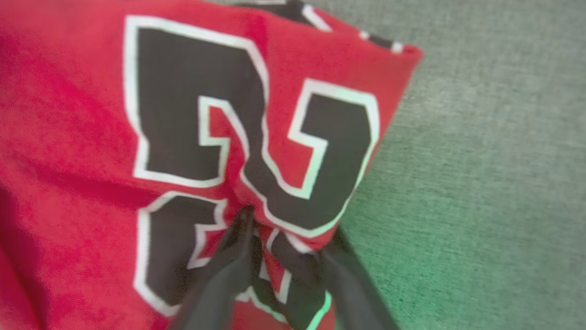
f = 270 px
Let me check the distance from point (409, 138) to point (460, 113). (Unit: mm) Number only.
17

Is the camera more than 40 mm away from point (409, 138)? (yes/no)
Yes.

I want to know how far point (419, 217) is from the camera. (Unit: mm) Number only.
94

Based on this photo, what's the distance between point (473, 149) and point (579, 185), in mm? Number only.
35

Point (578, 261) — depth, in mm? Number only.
87

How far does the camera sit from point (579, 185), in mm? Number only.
85

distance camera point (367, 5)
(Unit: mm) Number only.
89

